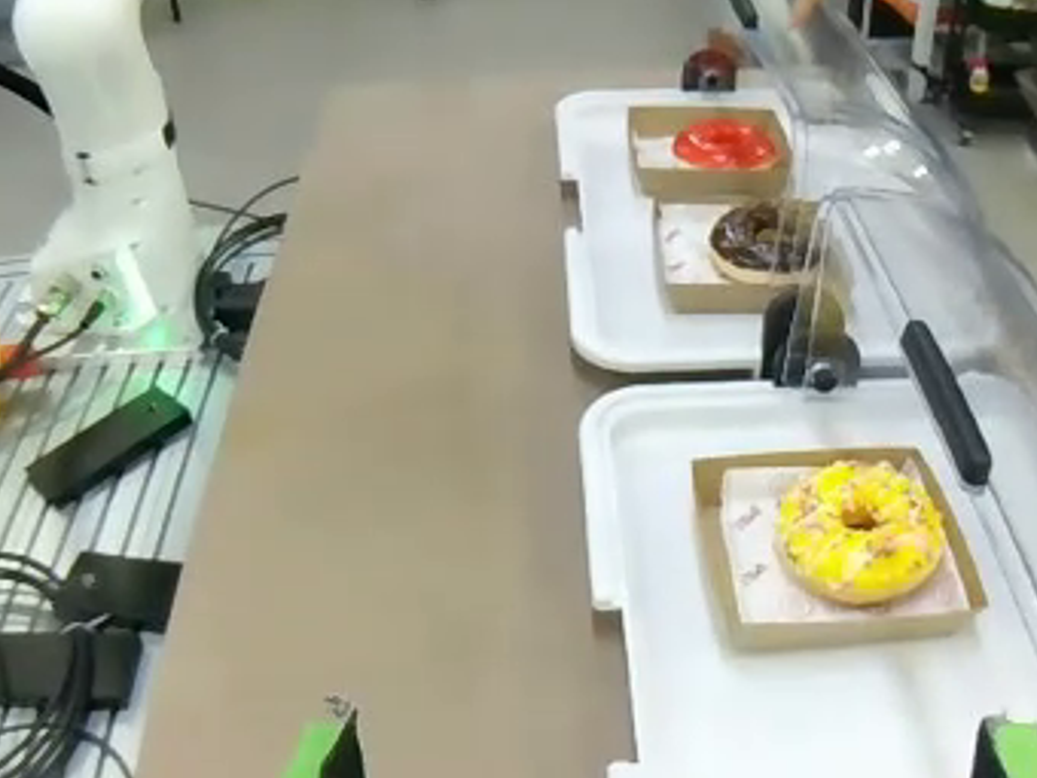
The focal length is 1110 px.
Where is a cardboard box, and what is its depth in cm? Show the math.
Pixel: (748, 572)
Opposite edges: (705, 558), (963, 536)
Size in the image = sqrt((963 - 705)^2 + (558 - 536)^2) = 259 px
True size ≈ 14.7 cm
Distance = focal length * true size / size in the image = 1110 * 14.7 / 259 = 63.0 cm
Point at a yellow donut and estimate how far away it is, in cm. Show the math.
Pixel: (864, 541)
Opposite edges: (779, 533), (943, 533)
Size in the image = 943 - 779 = 164 px
True size ≈ 9.3 cm
Distance = focal length * true size / size in the image = 1110 * 9.3 / 164 = 62.9 cm
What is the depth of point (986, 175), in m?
2.880
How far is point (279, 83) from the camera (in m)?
3.104
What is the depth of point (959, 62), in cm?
308.6
